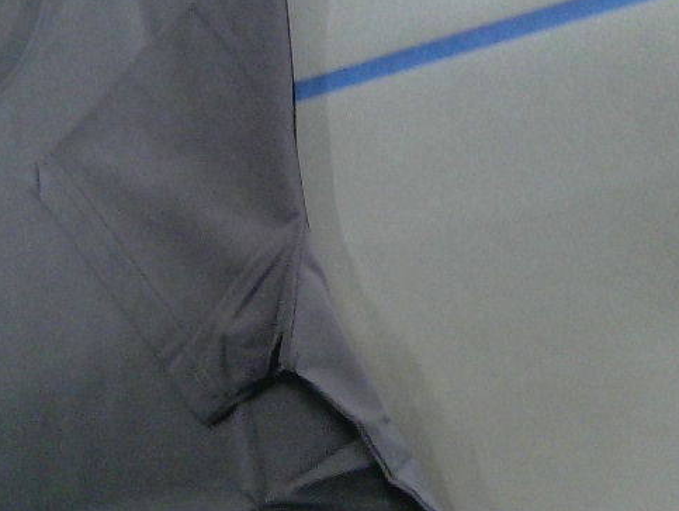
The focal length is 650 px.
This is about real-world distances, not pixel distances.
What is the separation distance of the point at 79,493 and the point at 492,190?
27.7cm

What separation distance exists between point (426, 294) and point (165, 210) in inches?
5.73

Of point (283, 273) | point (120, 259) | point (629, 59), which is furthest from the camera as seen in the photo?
point (120, 259)

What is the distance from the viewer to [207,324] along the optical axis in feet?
1.11

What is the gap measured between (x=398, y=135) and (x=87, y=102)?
0.575 feet

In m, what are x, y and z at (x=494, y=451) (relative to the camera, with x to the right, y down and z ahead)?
(0.072, 0.091, 0.307)

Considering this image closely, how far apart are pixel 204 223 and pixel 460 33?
0.16m

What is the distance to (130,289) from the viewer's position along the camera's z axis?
351mm

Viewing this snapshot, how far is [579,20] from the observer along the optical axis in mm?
296

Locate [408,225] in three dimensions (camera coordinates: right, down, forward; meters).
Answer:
(0.033, -0.014, 0.316)

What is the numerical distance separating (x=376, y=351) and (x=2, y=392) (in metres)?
0.22

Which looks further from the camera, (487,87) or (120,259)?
(120,259)

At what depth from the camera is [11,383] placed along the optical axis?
0.37 metres

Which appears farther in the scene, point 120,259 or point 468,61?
point 120,259

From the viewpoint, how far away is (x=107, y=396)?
35.5 cm

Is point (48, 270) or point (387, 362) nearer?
point (387, 362)

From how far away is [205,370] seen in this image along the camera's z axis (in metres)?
0.34

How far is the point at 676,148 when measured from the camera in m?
0.29

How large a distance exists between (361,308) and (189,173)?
0.12m

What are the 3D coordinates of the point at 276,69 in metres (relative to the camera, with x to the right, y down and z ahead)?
(-0.032, -0.093, 0.325)

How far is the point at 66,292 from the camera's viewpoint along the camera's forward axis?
362mm

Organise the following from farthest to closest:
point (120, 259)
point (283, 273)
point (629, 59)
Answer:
point (120, 259), point (283, 273), point (629, 59)

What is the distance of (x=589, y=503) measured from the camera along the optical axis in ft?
0.98
